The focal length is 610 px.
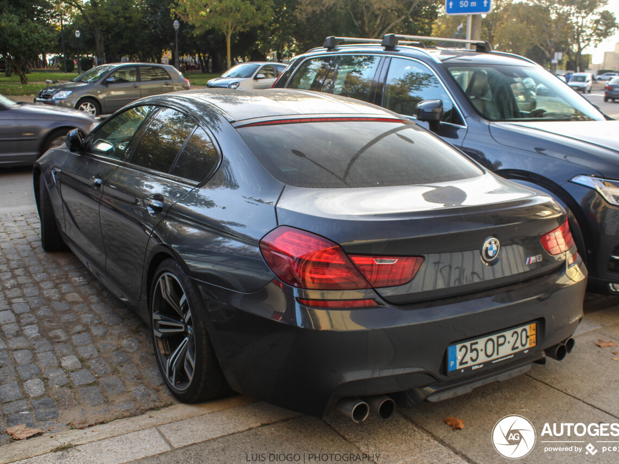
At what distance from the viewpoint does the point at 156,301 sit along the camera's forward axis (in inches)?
129

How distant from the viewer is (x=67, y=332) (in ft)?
12.8

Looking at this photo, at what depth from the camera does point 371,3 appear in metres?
44.1

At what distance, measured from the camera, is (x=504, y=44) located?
240 ft

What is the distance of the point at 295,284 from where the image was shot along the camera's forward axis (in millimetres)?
2379

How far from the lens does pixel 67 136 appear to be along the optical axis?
4.75 metres

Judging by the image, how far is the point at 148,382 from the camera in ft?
10.9

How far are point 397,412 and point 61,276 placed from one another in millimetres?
3220

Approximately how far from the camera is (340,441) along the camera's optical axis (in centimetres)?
270

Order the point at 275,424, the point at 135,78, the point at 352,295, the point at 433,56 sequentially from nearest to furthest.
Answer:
1. the point at 352,295
2. the point at 275,424
3. the point at 433,56
4. the point at 135,78

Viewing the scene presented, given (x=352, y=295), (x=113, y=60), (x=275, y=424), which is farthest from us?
(x=113, y=60)

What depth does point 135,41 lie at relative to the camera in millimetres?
62762

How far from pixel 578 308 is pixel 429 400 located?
3.25 feet

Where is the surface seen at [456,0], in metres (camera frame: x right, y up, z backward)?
(2.47, 3.88, -10.14)

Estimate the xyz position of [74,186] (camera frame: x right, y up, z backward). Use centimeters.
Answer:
(-176, 34, -454)

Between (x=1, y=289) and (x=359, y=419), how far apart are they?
11.2 feet

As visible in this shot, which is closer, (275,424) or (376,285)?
(376,285)

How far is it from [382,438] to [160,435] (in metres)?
1.00

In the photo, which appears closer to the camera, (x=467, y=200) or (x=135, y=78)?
(x=467, y=200)

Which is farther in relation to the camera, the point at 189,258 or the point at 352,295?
the point at 189,258

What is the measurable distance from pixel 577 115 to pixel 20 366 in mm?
4728

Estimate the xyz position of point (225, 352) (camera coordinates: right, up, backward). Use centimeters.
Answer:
(-37, -54, -270)

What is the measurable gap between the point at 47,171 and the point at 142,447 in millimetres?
3361
